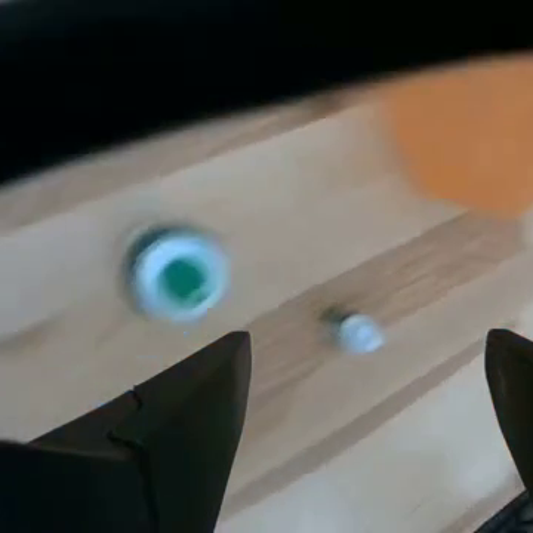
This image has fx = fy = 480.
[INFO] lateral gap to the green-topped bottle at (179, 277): left by 2 inches
